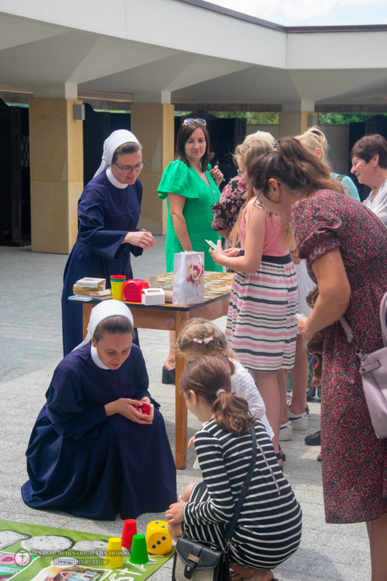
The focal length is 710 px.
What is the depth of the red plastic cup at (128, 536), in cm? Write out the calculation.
Edge pixels: (131, 519), (127, 548)
True size ≈ 12.8 cm
Apparent size = √((131 - 127)² + (548 - 519)²) = 29 px
Distance from the camera = focal length × true size / apparent size = 710 × 12.8 / 29 = 313.4 cm
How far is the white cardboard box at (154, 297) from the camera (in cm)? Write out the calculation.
Edge pixels: (141, 296), (165, 296)
True size ≈ 13.1 cm
Apparent size = 165 - 141 = 24 px
Distance from the camera = focal length × true size / apparent size = 710 × 13.1 / 24 = 387.5 cm
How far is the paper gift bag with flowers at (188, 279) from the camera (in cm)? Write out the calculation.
Edge pixels: (188, 251), (187, 305)
True size ≈ 29.7 cm
Apparent size = √((188 - 187)² + (305 - 251)²) = 54 px
Distance from the camera = focal length × true size / apparent size = 710 × 29.7 / 54 = 390.5 cm
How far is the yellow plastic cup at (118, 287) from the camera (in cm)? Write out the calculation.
Edge pixels: (118, 275), (118, 300)
True size ≈ 14.5 cm
Apparent size = 300 - 275 = 25 px
Distance from the camera = focal length × true size / apparent size = 710 × 14.5 / 25 = 411.8 cm
